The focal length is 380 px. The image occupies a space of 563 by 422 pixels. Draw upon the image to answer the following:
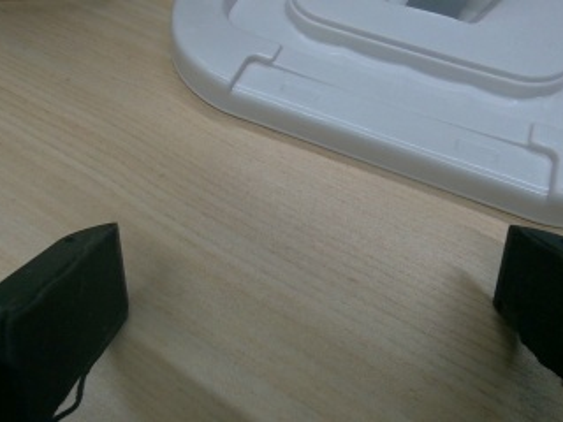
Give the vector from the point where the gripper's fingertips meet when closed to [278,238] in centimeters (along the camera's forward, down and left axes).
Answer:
(-0.6, -0.1, 0.8)

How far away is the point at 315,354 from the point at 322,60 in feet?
0.296

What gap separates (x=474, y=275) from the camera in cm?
10.3

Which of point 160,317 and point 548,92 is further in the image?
point 548,92

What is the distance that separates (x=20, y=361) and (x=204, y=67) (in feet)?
0.315

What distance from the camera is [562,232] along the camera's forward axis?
0.109 m

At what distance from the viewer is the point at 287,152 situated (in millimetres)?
119

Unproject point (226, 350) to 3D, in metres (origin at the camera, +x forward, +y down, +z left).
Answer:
(0.093, 0.034, 0.014)

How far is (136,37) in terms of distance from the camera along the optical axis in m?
0.142

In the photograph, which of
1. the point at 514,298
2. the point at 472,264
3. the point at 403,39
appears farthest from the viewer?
the point at 403,39

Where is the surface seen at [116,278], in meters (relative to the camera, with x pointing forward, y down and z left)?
(0.078, 0.014, 0.034)

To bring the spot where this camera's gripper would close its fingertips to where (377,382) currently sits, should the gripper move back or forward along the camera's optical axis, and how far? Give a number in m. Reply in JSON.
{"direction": "back", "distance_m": 0.022}

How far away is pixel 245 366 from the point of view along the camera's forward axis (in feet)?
0.299

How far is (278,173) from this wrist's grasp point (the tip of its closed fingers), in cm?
2.2

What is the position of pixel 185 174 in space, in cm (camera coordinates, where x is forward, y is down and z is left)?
(11.5, -1.1, 2.9)

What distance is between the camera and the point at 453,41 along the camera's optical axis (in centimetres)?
12.4

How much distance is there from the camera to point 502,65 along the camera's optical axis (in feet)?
0.393

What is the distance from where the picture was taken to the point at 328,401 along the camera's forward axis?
0.088 meters

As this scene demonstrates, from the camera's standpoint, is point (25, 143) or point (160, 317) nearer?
point (160, 317)

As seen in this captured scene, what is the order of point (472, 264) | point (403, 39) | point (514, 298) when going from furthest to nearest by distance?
point (403, 39) > point (472, 264) > point (514, 298)

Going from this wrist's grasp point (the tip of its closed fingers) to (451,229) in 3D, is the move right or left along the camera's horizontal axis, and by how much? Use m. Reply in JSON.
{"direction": "right", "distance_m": 0.041}

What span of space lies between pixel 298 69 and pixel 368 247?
0.061 m

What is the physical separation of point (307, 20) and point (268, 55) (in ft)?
0.069

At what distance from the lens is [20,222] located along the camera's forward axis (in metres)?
0.107

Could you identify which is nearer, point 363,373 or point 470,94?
point 363,373

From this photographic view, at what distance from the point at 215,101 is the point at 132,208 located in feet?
0.146

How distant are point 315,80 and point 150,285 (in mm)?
78
